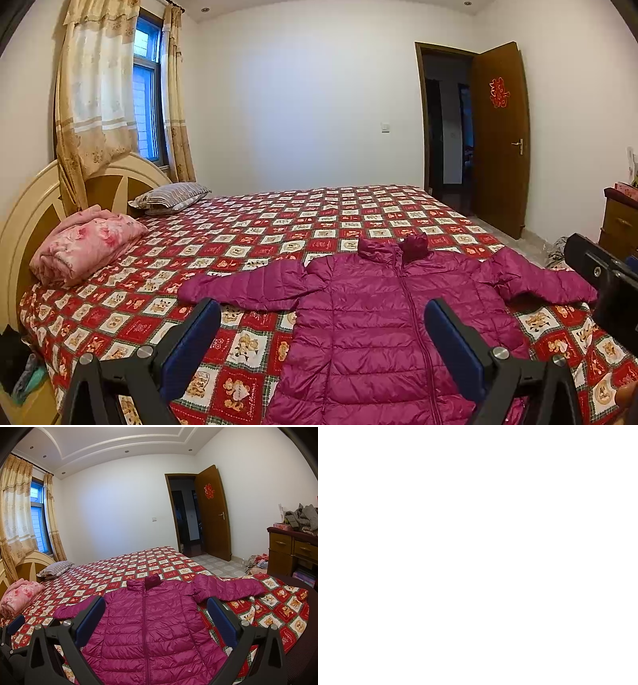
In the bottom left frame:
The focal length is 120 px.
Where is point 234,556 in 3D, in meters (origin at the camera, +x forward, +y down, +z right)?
(2.141, -0.131, 1.619)

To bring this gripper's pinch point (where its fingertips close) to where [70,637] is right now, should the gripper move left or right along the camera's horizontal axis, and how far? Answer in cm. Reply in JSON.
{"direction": "left", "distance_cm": 5.9}

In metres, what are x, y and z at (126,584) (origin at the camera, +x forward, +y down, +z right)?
(0.762, 0.146, -0.190)

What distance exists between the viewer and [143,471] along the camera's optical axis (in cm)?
214.9

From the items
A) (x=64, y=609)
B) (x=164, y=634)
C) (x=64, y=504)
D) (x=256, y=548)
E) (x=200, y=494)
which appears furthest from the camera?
(x=200, y=494)

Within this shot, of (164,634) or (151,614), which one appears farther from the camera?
(151,614)

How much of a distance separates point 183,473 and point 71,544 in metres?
3.075

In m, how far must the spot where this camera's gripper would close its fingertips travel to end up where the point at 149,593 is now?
0.476

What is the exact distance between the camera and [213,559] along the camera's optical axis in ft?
8.390

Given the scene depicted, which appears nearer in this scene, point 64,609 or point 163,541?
point 64,609

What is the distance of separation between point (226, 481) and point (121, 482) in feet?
7.005

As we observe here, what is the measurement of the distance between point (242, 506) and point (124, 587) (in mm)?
2168

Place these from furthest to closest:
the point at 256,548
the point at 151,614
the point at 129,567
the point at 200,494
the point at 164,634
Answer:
1. the point at 200,494
2. the point at 256,548
3. the point at 129,567
4. the point at 151,614
5. the point at 164,634

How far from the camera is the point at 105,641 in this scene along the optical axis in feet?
1.078

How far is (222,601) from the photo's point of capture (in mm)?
403

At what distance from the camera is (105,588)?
75.7 cm

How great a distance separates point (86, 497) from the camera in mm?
2047

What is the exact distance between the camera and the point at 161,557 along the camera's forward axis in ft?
3.950

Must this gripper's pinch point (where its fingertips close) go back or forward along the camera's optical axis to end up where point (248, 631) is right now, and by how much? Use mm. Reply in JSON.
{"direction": "back", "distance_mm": 71}

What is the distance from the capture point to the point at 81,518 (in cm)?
214.9

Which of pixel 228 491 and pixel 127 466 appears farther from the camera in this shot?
pixel 127 466

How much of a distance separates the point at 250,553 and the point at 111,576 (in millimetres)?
2158

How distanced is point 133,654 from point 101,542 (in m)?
2.462

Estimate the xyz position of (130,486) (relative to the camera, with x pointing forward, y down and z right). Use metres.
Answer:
(2.201, -1.614, -0.521)

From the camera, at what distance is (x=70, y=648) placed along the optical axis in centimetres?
4.7

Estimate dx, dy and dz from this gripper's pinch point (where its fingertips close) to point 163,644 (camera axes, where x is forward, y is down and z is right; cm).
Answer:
(17.5, 21.0, 2.4)

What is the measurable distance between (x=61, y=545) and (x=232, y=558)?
11.283 ft
